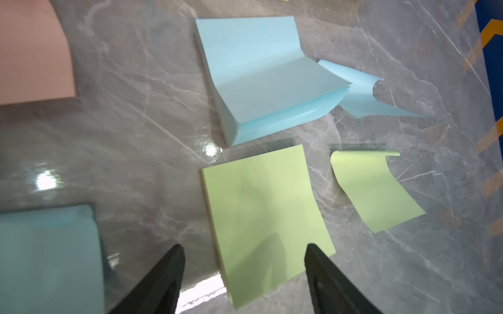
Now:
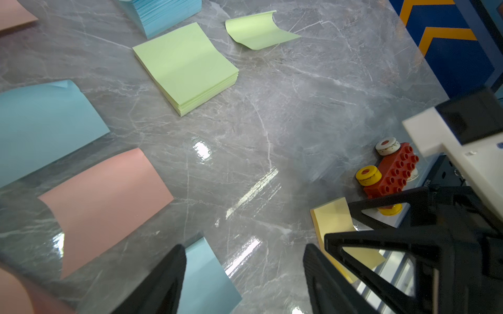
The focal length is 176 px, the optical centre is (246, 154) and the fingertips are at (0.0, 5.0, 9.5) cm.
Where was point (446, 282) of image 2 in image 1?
out of view
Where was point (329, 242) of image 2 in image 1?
out of view
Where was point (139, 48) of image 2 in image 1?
[212, 170]
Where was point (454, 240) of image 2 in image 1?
out of view
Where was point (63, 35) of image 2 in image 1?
[108, 109]
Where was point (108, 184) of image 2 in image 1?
out of view
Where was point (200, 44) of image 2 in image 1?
[295, 181]
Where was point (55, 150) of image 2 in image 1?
out of view
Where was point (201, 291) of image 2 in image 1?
out of view
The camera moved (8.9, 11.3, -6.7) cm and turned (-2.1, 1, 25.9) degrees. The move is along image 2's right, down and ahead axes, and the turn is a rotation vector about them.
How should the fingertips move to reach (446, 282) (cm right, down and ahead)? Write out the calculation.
Match in image 1: out of view, so can't triangulate
Depth by eye ≈ 9.8 cm
Right of the camera ≈ 11.2 cm
Down from the camera ≈ 6.7 cm
Offset = (right, down, depth) - fingertips = (11.2, 6.7, 9.8) - (0.0, 5.0, 9.5) = (11.2, 1.7, 0.3) cm
Is that point where the fingertips would close? no
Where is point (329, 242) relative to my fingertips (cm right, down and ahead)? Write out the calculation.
Match in image 1: out of view, so can't triangulate
Depth by eye ≈ 15.8 cm
Right of the camera ≈ 7.5 cm
Down from the camera ≈ 7.4 cm
Offset = (right, down, depth) - fingertips = (7.5, 7.4, 15.8) - (0.0, 5.0, 9.5) = (7.5, 2.4, 6.3) cm
Is that point where the fingertips would close? no
